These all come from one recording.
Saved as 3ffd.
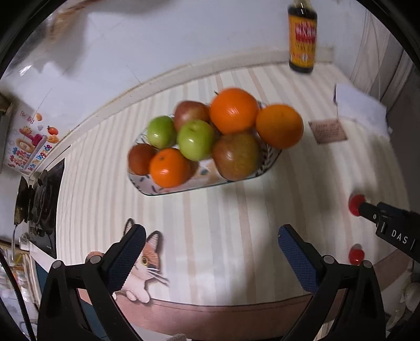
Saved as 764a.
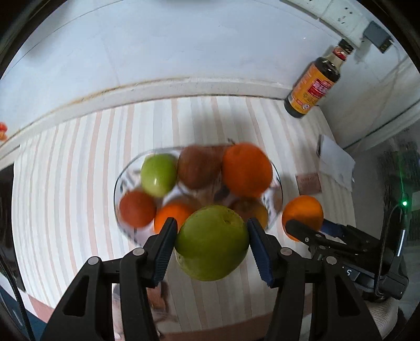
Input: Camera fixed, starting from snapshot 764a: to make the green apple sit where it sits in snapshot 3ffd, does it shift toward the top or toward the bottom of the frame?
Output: toward the top
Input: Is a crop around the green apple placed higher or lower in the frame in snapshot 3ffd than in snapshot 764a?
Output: higher
